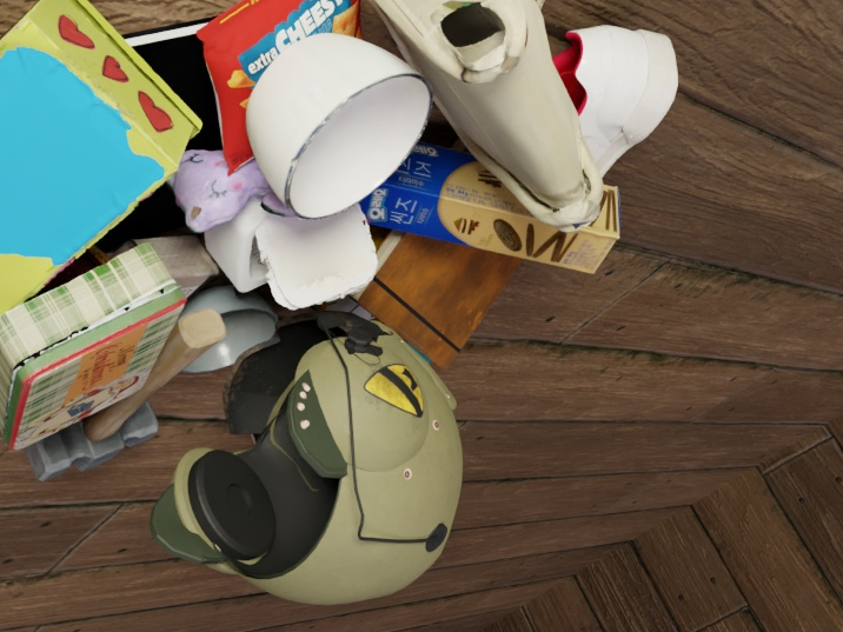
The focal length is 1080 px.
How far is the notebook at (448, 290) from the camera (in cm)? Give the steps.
Edge pixels: (370, 230), (519, 267)
Actual span ≈ 14.2 cm
Apparent span = √((519 − 370)² + (267 − 230)²) = 154 px
Depth = focal length × actual span ÷ apparent span = 1080 × 14.2 ÷ 154 = 99.6 cm
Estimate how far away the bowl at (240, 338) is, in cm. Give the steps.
Edge pixels: (183, 312), (275, 312)
Actual span ≈ 8.2 cm
Apparent span = 275 − 183 = 92 px
Depth = focal length × actual span ÷ apparent span = 1080 × 8.2 ÷ 92 = 96.3 cm
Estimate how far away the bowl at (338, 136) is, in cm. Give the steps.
Edge pixels: (273, 191), (403, 61)
Actual span ≈ 11.3 cm
Apparent span = √((403 − 273)² + (191 − 61)²) = 184 px
Depth = focal length × actual span ÷ apparent span = 1080 × 11.3 ÷ 184 = 66.3 cm
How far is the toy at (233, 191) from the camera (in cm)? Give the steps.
Edge pixels: (177, 204), (284, 205)
Actual span ≈ 7.4 cm
Apparent span = √((284 − 177)² + (205 − 204)²) = 107 px
Depth = focal length × actual span ÷ apparent span = 1080 × 7.4 ÷ 107 = 74.7 cm
